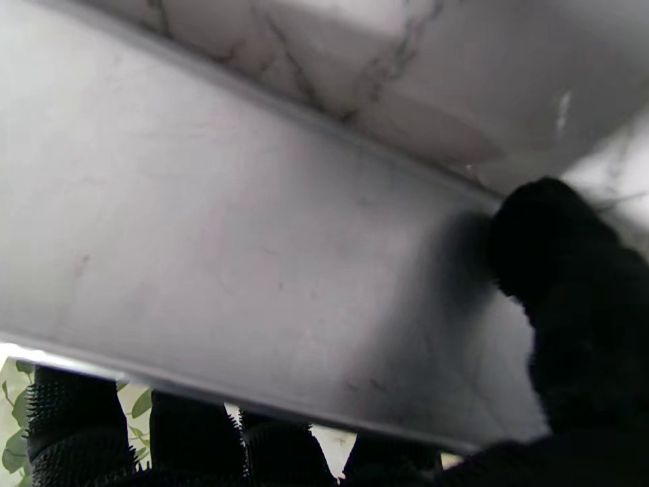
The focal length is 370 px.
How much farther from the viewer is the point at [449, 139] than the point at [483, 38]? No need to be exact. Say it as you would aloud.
one inch

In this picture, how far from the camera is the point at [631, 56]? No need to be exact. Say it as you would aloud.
three inches

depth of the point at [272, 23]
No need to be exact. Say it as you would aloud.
three inches

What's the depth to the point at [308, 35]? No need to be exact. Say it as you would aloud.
three inches

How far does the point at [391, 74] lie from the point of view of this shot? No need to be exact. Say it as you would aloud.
three inches

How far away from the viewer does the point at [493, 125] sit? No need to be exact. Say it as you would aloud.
four inches

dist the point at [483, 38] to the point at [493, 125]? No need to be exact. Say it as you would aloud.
one inch

